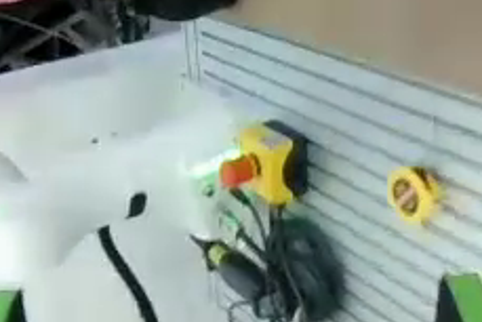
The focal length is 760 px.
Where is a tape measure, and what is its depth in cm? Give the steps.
Position in the image: (413, 190)
Edge pixels: (416, 167), (416, 224)
Size in the image = 224 − 167 = 57 px
True size ≈ 5.9 cm
Distance from the camera = focal length × true size / size in the image = 760 × 5.9 / 57 = 78.7 cm
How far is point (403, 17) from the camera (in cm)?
54.0
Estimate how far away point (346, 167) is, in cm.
88.5
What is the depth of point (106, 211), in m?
0.972
